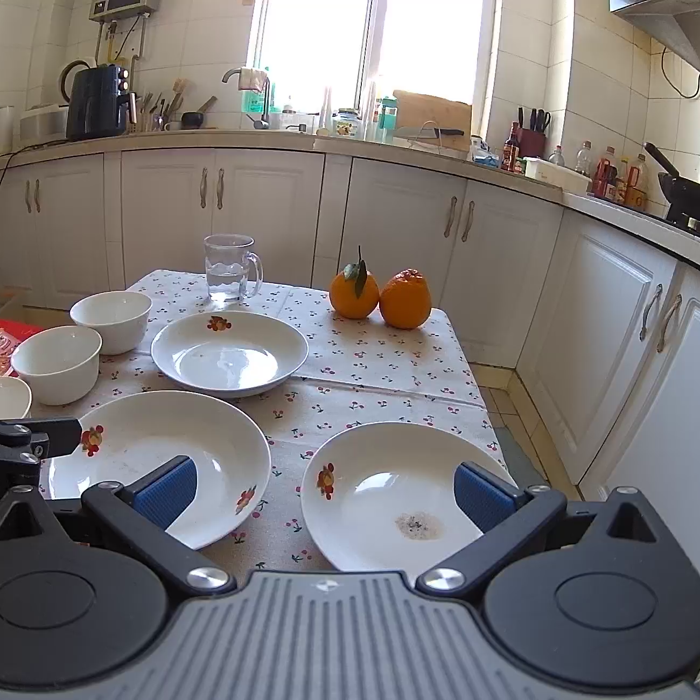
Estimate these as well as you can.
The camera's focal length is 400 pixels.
[request] Give your best guess for how wide the orange @ (404, 300) is. (in inches) Round it. Return JSON.
[reply] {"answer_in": 3}
[request] Estimate how far from the lens the white bowl @ (96, 312) is. (in inches) Round it. Return JSON.
[reply] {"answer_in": 18}
